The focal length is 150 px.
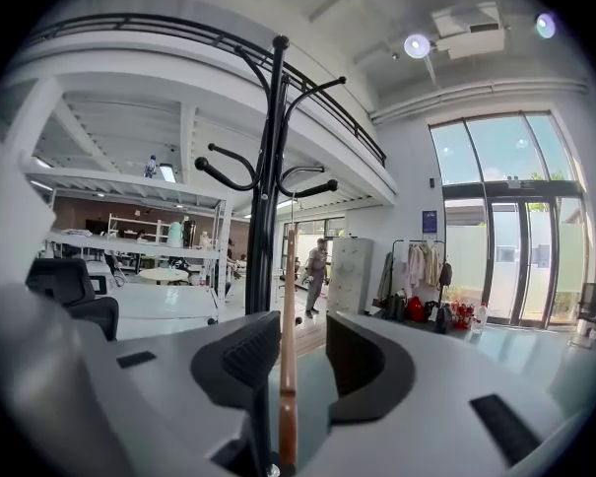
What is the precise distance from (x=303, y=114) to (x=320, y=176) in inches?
53.54

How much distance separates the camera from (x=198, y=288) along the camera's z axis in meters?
1.333

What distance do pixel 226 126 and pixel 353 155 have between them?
5.805 ft

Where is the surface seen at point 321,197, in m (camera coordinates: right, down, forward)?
(0.659, -1.145, 4.045)

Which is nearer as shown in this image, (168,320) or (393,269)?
(168,320)

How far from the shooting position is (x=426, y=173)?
2.409 meters

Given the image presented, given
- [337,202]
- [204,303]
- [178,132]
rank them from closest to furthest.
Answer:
1. [204,303]
2. [178,132]
3. [337,202]

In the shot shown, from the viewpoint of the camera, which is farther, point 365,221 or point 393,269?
point 365,221

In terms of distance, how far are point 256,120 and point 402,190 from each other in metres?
3.185

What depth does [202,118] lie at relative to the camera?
1.343 metres

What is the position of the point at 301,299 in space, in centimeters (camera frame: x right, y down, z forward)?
(11.0, 170.2, 398.7)

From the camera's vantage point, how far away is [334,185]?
252 millimetres

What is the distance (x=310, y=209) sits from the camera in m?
5.010

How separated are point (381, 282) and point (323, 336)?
1736 mm

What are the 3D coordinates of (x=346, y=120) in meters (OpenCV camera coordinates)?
(0.849, -2.089, 2.169)

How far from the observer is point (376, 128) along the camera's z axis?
330.9 centimetres

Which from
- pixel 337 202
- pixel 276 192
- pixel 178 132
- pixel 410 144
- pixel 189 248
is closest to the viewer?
pixel 276 192

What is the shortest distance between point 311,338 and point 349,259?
77.25 inches

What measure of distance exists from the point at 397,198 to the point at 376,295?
226.7 cm

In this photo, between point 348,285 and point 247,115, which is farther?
point 348,285

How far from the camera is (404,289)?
99.12 inches

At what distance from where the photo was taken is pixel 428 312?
6.662ft

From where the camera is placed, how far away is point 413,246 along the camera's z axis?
2.447m
